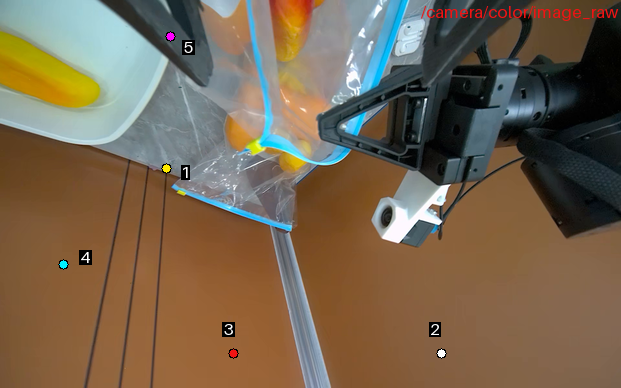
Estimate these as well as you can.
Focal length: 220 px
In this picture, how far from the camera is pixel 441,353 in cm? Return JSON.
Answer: {"answer_cm": 41.5}
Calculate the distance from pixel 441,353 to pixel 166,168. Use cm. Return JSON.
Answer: {"answer_cm": 69.5}
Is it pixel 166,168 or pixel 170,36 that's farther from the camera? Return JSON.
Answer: {"answer": "pixel 166,168"}
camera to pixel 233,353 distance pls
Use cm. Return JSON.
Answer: {"answer_cm": 44.0}
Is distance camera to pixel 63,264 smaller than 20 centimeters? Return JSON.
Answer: {"answer": false}
